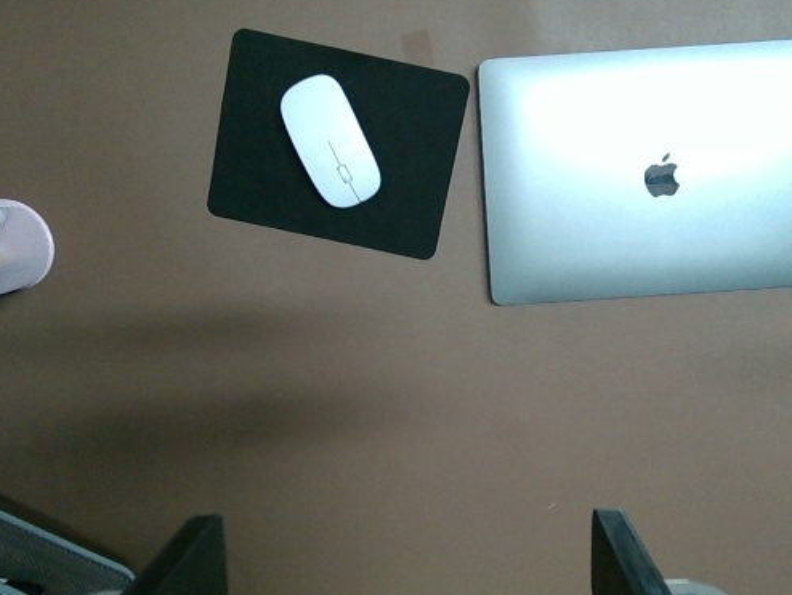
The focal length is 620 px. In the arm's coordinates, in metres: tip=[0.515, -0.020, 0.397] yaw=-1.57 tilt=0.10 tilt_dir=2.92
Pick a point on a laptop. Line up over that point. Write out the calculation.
Laptop: pixel (650, 170)
Spot straight below the gripper: (448, 278)
Offset right in the image ≈ 0.176 m
Offset up in the image ≈ 0.092 m
Image right, in the arm's axes = (cos(yaw), sin(yaw)) = (cos(-1.57), sin(-1.57)) = (0.001, -1.000)
Image up, in the arm's axes = (-sin(yaw), cos(yaw)) = (1.000, 0.001)
Move = offset right × image right + offset up × image up = 0.176 × (0.001, -1.000) + 0.092 × (1.000, 0.001) = (0.092, -0.176) m
Goal = tip + move = (0.515, -0.020) + (0.092, -0.176) = (0.607, -0.196) m
Length of the move = √(0.092² + (-0.176)²) = 0.199 m
Lined up to begin with (within 0.02 m)? 0.199 ≥ 0.02, so no
